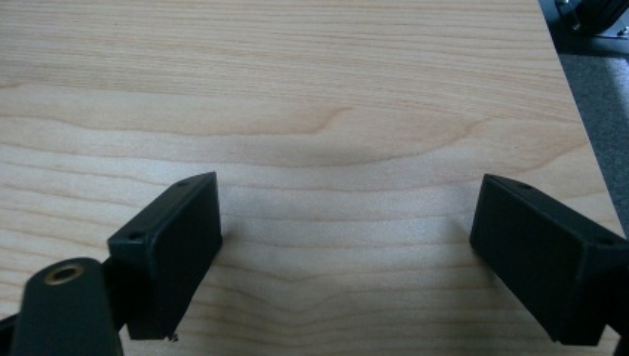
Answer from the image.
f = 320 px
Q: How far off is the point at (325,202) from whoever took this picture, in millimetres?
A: 146 millimetres from the camera.
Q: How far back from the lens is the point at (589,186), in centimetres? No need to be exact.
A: About 15 centimetres.
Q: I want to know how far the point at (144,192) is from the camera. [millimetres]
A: The camera is 148 millimetres from the point at (144,192).
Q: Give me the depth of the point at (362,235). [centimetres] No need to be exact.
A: It's about 14 centimetres away.
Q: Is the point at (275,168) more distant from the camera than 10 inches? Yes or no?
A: No
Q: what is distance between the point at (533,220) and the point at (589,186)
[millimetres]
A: Just about 102 millimetres.
